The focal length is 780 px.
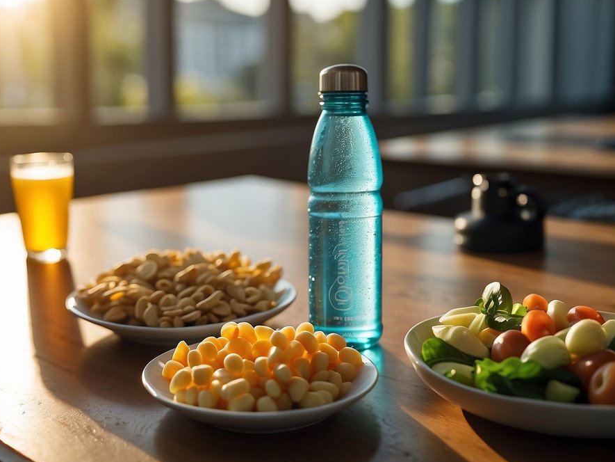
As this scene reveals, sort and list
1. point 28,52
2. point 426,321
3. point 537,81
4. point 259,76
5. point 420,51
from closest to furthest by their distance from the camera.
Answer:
point 426,321 < point 28,52 < point 259,76 < point 420,51 < point 537,81

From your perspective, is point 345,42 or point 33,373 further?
point 345,42

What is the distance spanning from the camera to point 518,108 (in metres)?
10.4

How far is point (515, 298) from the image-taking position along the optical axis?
105cm

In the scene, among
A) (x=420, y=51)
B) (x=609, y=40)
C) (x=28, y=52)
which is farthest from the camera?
(x=609, y=40)

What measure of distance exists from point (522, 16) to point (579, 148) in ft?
24.7

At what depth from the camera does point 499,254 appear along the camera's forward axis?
4.38 ft

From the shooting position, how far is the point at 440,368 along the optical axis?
65 cm

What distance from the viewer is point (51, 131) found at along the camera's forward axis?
4.68 metres

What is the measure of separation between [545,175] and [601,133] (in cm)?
160

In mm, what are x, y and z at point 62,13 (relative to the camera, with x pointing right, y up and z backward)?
(-1486, 1316, -4669)

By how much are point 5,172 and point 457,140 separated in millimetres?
2007

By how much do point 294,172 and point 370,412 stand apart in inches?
134

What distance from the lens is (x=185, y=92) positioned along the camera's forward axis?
18.9 ft

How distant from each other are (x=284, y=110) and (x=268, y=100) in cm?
16

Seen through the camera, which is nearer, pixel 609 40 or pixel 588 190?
pixel 588 190

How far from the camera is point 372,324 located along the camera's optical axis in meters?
0.82

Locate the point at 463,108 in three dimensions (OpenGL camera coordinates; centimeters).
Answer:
(181, 141, -911)

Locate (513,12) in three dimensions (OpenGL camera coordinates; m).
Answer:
(2.59, 2.75, -9.94)

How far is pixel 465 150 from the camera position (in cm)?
313

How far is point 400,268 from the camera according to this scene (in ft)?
4.08

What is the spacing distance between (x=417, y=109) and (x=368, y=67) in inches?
36.2

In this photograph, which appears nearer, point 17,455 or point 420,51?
point 17,455
